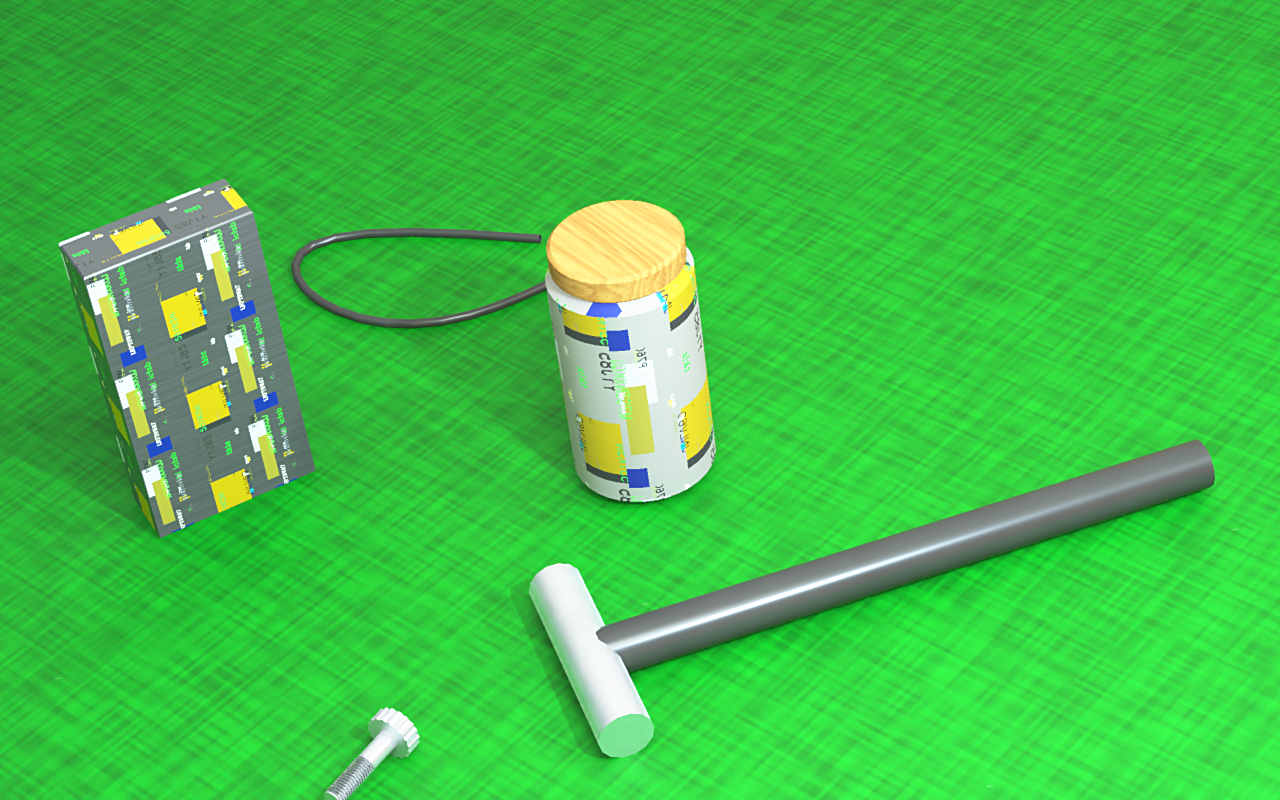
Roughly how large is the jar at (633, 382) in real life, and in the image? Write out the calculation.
Real span ≈ 15.4 cm
Edges: (610, 201), (648, 501)
Span in the image = √((648 - 610)² + (501 - 201)²) = 302 px
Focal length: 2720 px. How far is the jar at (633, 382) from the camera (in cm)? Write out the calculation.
Distance from the camera = focal length · real span / span in the image = 2720 · 15.4 / 302 = 138.7 cm
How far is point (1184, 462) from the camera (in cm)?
133.1
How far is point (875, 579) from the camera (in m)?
1.301
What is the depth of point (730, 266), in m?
1.534
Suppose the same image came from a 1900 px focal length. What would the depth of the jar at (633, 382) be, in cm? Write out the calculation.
Distance from the camera = focal length · real span / span in the image = 1900 · 15.4 / 302 = 96.9 cm
